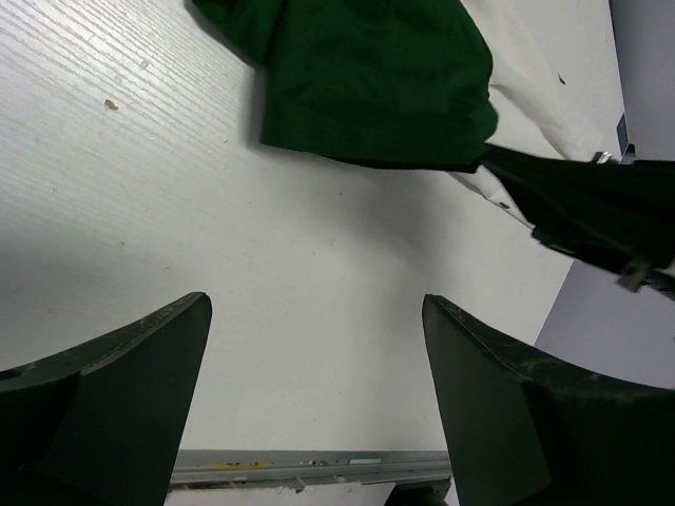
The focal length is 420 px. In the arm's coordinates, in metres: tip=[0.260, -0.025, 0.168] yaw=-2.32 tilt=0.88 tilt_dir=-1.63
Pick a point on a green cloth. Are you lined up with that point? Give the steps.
Green cloth: at (375, 79)
Spot straight below the gripper: (152, 217)
Offset right in the image: about 0.164 m
Offset up in the image: about 0.081 m
Image right, in the arm's axes = (cos(yaw), sin(yaw)) = (cos(-2.32), sin(-2.32)) = (-0.681, -0.732)
Image up, in the arm's axes = (-sin(yaw), cos(yaw)) = (0.732, -0.681)
Move = offset right * image right + offset up * image up = 0.164 * (-0.681, -0.732) + 0.081 * (0.732, -0.681) = (-0.052, -0.175) m
Target = tip + move = (0.260, -0.025) + (-0.052, -0.175) = (0.208, -0.200) m
Length of the move = sqrt((-0.052)^2 + (-0.175)^2) = 0.183 m
Lined up (within 0.02 m)? 0.183 >= 0.02, so no
